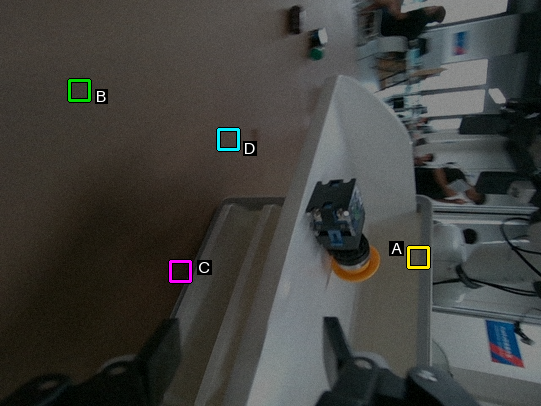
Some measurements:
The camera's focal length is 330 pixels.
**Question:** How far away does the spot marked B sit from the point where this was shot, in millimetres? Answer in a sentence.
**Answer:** Its depth is about 289 mm.

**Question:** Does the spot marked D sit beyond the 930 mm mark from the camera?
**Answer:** No

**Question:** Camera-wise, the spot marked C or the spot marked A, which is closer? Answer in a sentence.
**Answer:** It looks like the spot marked A is nearer.

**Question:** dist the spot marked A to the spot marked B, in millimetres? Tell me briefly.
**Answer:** Around 364 mm, point to point.

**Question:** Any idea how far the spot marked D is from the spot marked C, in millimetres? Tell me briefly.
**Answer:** ~216 mm

